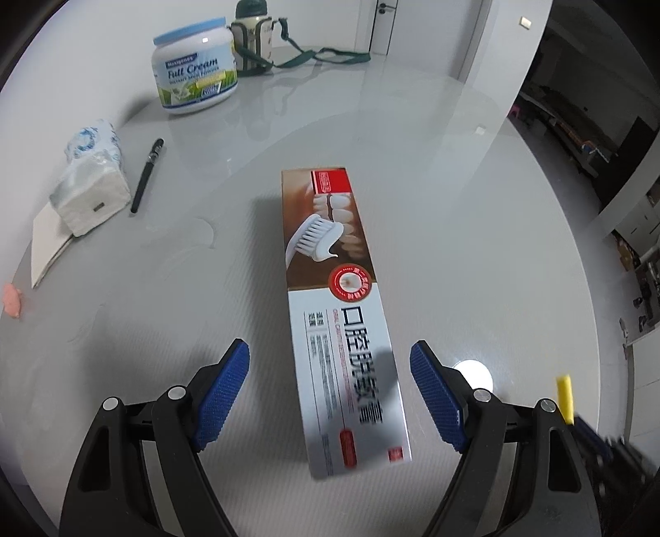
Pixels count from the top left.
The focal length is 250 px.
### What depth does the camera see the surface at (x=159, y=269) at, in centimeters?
17.6 cm

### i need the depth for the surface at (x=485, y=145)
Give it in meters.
0.324 m

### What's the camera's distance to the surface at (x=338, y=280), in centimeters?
14.4 cm

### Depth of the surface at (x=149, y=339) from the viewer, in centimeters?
15.0 cm

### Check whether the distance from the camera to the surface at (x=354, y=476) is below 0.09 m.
Nope

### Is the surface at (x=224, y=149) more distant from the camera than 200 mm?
Yep

